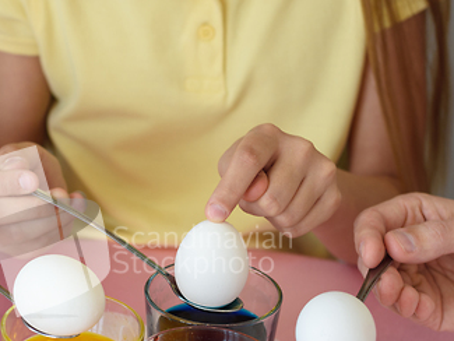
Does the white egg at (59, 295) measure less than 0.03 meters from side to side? no
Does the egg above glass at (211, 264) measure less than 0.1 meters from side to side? yes
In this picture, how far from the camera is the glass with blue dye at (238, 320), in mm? It's about 535 millimeters away.
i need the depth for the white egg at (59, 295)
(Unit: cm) Looks like 50.7 centimeters.
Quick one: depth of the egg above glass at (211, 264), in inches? The egg above glass at (211, 264) sits about 21.2 inches away.
